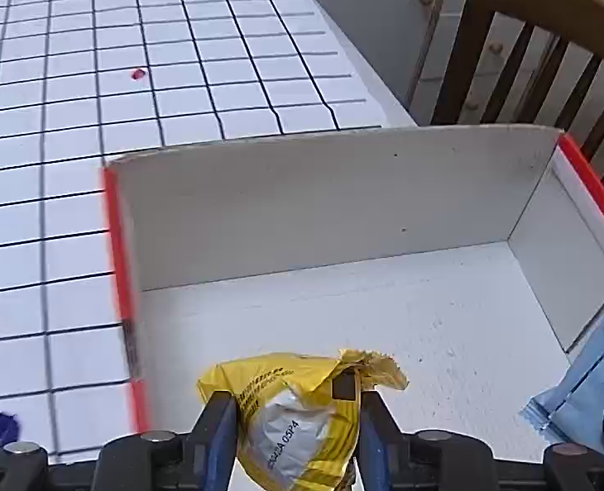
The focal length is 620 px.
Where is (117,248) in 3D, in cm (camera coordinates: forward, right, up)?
(26.3, -8.1, -0.1)

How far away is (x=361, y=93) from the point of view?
0.54 metres

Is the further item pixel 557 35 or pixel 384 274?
pixel 557 35

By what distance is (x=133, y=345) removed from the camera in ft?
0.79

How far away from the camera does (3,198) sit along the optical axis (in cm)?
40.8

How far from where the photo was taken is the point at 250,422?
14.2cm

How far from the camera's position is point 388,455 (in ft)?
0.35

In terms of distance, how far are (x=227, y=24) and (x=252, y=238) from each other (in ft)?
1.04

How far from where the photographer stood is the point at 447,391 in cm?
36.0

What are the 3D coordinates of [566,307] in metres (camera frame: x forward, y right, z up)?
(0.378, 0.173, -0.040)

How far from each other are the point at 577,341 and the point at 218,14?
1.504 feet

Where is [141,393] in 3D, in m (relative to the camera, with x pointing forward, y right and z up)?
(0.222, -0.060, -0.055)

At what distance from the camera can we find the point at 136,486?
83mm

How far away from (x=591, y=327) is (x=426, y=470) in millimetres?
300

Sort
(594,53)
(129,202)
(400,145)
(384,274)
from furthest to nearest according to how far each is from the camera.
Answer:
(594,53) > (384,274) > (400,145) > (129,202)

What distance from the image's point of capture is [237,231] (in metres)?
0.36

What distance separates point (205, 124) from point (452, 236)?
8.35 inches

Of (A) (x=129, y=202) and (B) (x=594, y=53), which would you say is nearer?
(A) (x=129, y=202)

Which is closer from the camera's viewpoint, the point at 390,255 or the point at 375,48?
the point at 390,255

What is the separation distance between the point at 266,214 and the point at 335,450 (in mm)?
227

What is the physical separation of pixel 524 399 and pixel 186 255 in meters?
0.23

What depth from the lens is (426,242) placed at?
1.364 feet

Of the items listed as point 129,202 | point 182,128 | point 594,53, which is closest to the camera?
point 129,202
